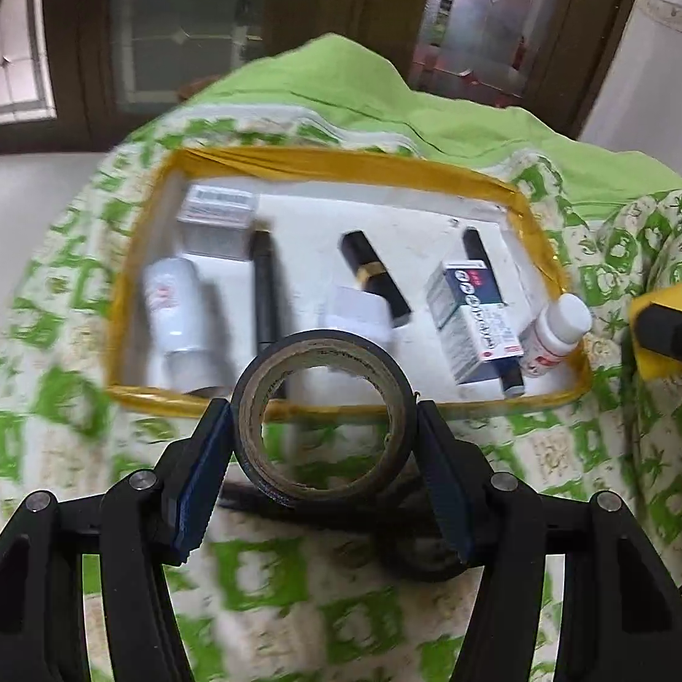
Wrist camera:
object width the tape roll seen at (x=315, y=348) ... 5.5 cm
the blue-and-white box seen at (x=465, y=303) depth estimate ... 22.2 cm
estimated depth of the tape roll seen at (x=315, y=348) ... 12.2 cm
